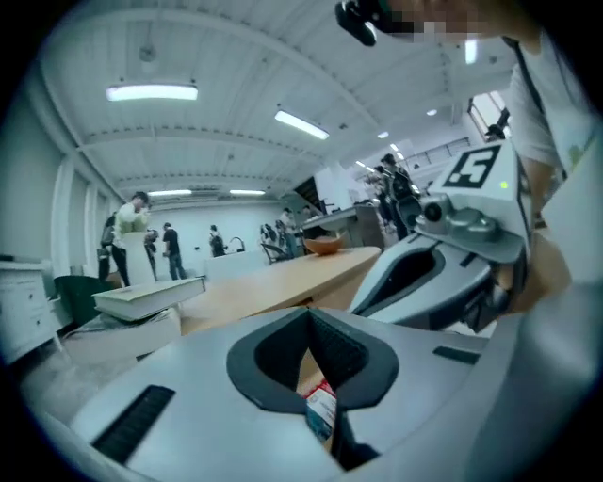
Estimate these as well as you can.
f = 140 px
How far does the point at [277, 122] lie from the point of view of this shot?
about 231.5 cm
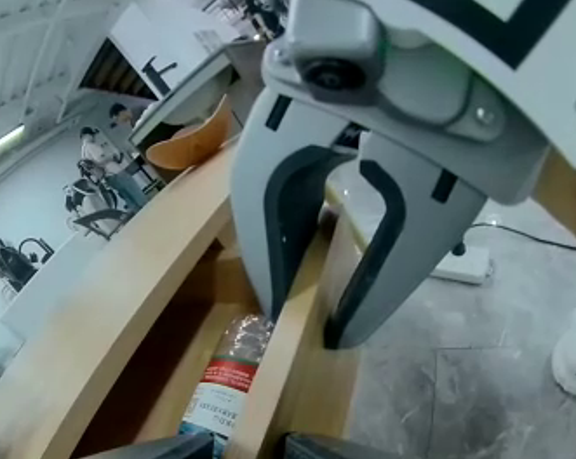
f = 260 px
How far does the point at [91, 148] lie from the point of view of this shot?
about 312.2 cm
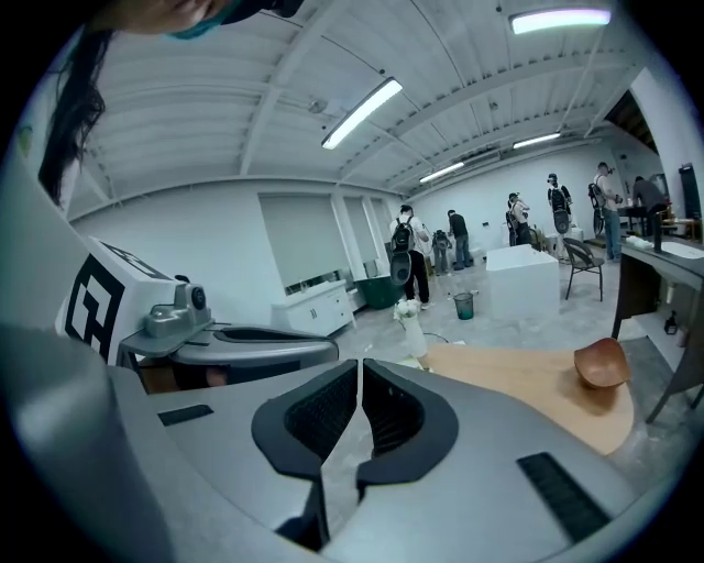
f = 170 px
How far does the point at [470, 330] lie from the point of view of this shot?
about 155.1 cm
